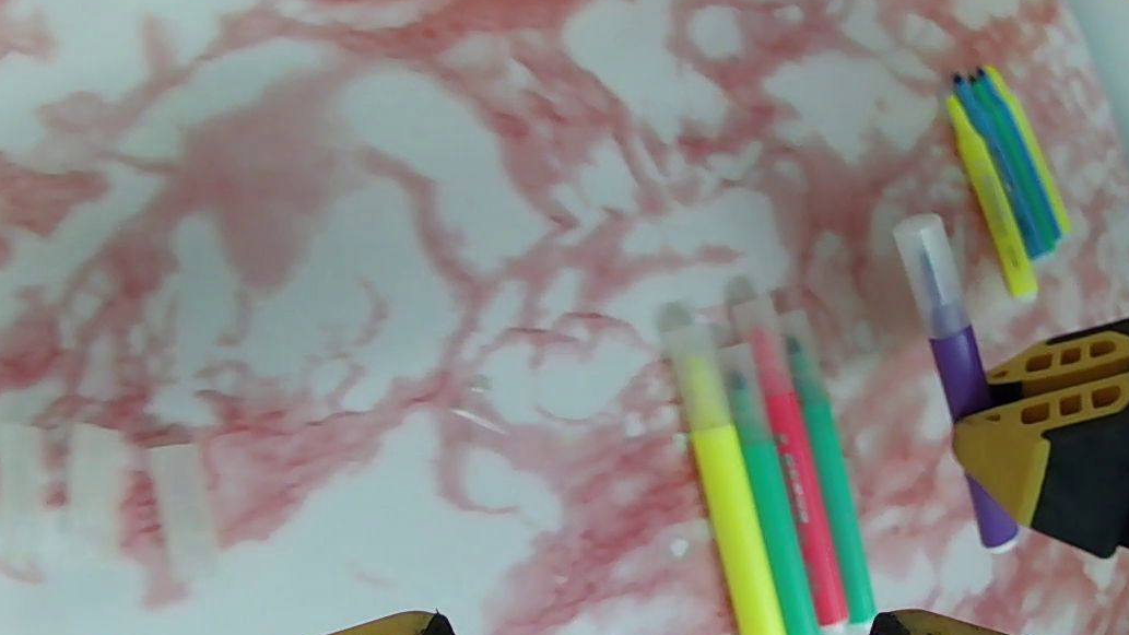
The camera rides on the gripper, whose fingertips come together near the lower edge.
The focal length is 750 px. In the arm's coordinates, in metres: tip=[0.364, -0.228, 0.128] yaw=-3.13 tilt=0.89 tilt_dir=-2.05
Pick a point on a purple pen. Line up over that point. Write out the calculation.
Purple pen: pixel (954, 350)
Where the gripper would land: (403, 552)
Gap right in the image ≈ 0.141 m
Gap up in the image ≈ 0.057 m
Image right, in the arm's axes = (cos(yaw), sin(yaw)) = (cos(-3.13), sin(-3.13)) = (-1.000, -0.012)
Image up, in the arm's axes = (-sin(yaw), cos(yaw)) = (0.012, -1.000)
Move = gap right × image right + gap up × image up = 0.141 × (-1.000, -0.012) + 0.057 × (0.012, -1.000) = (-0.140, -0.059) m
Target = tip + move = (0.364, -0.228) + (-0.140, -0.059) = (0.224, -0.287) m
Distance to move = √((-0.140)² + (-0.059)²) = 0.152 m
Lined up already (within 0.02 m)? 0.152 ≥ 0.02, so no
